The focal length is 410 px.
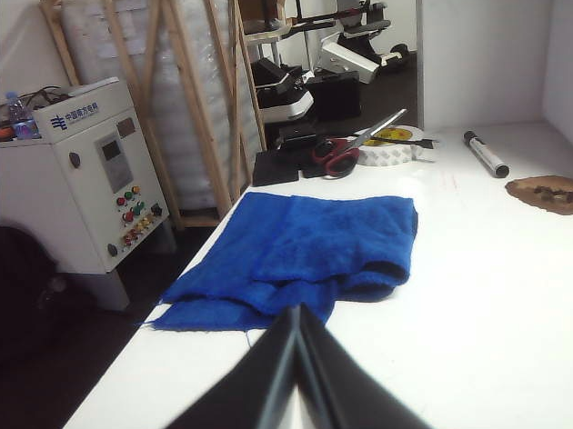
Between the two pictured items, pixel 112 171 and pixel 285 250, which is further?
pixel 112 171

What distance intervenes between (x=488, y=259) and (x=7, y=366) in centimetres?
190.0

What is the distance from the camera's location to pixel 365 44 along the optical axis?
528.5 cm

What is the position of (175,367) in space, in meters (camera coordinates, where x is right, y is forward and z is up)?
(-0.090, 0.339, -0.125)

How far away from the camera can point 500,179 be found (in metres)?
0.509

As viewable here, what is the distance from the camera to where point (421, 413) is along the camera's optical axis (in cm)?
26.4

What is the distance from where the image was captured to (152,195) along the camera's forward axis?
6.911 ft

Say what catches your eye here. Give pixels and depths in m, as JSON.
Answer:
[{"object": "crumpled blue cloth", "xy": [305, 254], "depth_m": 0.394}, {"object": "dark marker pen", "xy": [487, 154], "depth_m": 0.549}]

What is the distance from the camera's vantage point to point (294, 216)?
0.485 m

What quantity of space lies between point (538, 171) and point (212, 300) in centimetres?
42.3

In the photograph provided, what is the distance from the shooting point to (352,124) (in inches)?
144.64

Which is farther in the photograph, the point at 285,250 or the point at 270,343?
the point at 285,250

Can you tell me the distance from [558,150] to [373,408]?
611 mm

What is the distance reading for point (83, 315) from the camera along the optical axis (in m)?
1.860

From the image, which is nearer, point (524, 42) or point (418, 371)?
point (418, 371)

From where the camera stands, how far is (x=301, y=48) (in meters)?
5.101

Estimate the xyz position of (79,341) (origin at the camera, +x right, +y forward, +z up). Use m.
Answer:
(-0.846, 1.712, -0.520)

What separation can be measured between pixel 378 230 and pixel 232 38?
2.140m
